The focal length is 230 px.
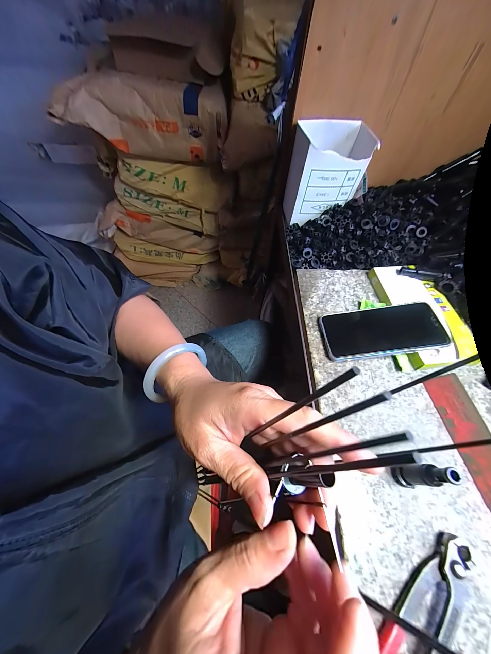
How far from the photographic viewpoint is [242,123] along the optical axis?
0.751 m

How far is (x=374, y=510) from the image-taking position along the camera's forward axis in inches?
9.16

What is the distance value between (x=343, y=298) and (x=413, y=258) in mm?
164

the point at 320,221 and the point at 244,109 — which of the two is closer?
the point at 320,221

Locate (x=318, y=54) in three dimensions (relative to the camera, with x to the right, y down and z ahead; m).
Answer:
(0.108, -0.403, 0.333)

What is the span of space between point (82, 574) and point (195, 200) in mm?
1059

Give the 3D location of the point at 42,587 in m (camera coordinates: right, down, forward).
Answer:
(-0.139, 0.178, 0.154)

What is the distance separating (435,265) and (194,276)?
46.90 inches

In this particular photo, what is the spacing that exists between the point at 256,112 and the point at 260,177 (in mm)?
187

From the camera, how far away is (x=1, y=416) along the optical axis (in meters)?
0.145

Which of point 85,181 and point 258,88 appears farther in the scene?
point 85,181

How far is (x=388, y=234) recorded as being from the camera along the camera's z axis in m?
0.421

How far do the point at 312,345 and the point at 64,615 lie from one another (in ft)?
1.087

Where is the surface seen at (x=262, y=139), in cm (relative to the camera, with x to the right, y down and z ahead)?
(5.9, -66.0, 79.3)

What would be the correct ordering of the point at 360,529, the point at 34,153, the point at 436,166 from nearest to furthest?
the point at 360,529 → the point at 436,166 → the point at 34,153

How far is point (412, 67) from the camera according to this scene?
0.348 m

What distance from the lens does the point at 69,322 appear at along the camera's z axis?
19.4cm

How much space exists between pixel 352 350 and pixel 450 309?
183 mm

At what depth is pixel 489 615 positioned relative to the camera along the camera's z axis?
0.199m

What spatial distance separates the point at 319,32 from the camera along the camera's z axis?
30.8 centimetres

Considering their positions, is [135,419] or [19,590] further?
[135,419]

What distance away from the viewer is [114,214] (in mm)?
1055

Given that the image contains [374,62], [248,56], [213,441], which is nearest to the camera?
[213,441]
